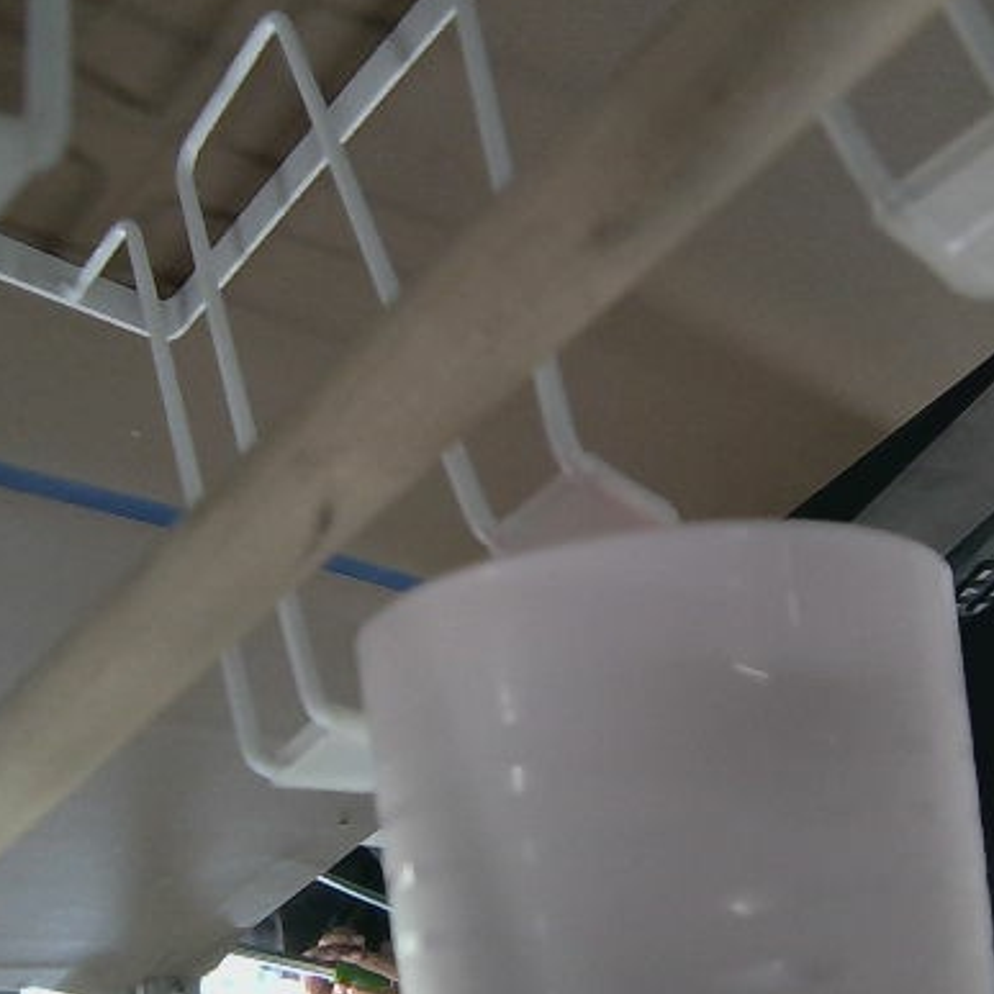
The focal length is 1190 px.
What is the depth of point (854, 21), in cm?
8.6
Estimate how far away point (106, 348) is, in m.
0.312
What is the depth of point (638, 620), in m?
0.114
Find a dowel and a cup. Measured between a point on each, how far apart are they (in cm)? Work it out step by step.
Dowel: at (473, 401), depth ≈ 10.6 cm
Cup: at (681, 838), depth ≈ 11.1 cm
Offset across the image ≈ 4.5 cm
Depth offset = 11.1 - 10.6 = 0.5 cm
Distance = √(offset across the image² + depth offset²) = √(4.5² + 0.5²) = 4.5 cm
